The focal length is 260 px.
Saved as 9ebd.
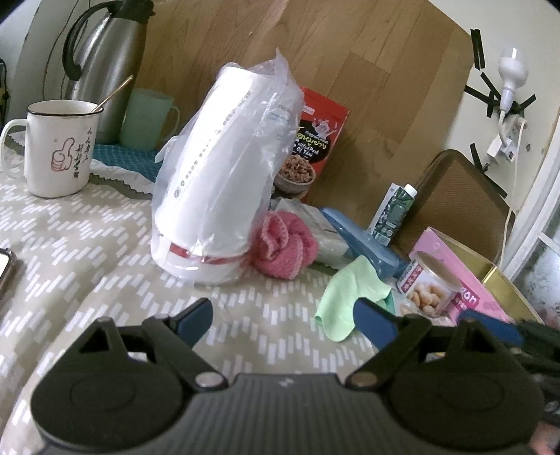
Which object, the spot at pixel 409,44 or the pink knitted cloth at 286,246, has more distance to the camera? the spot at pixel 409,44
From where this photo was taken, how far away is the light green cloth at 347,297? ~9.4 in
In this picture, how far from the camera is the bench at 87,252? ~5.9 in
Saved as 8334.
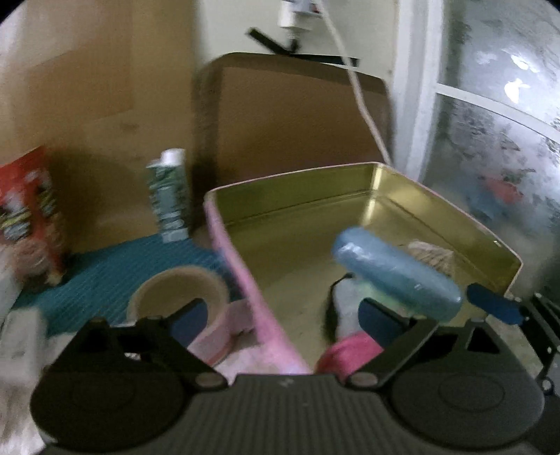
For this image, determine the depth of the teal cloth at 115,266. ~12.3 in
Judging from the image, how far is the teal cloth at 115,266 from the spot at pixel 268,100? ~13.2 in
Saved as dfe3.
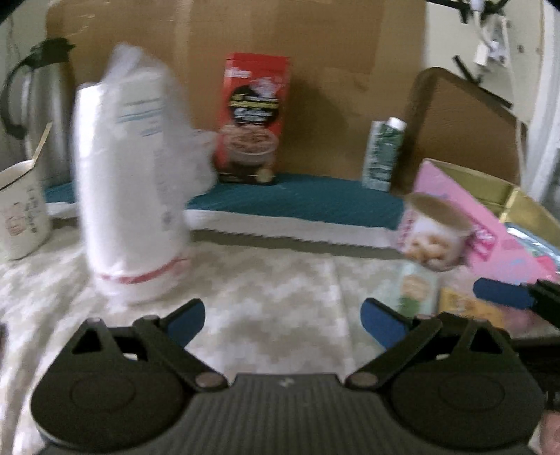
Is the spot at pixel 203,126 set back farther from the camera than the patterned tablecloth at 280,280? yes
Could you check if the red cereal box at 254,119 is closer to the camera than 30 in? yes
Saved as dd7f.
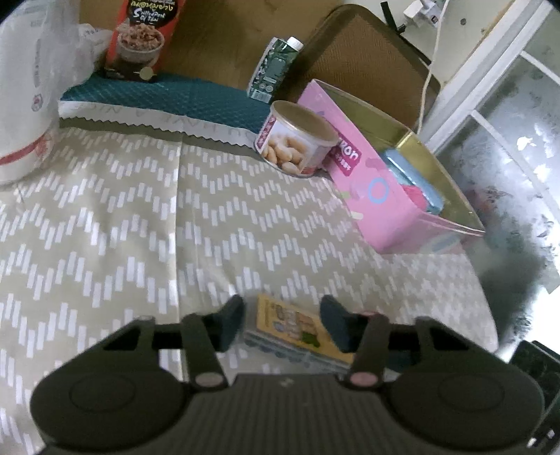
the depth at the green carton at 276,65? ~15.1 in
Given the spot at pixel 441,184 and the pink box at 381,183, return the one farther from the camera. the spot at pixel 441,184
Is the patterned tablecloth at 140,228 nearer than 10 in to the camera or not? yes
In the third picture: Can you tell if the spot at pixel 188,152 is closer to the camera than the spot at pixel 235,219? yes
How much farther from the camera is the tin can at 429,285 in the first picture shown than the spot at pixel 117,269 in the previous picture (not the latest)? 5.1 in
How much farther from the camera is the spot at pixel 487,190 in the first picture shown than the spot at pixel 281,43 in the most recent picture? 5.5 in
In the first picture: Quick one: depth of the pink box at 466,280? ~12.3 in
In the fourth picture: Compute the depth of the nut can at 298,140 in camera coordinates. ~10.1 in
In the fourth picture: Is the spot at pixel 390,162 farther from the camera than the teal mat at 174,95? yes
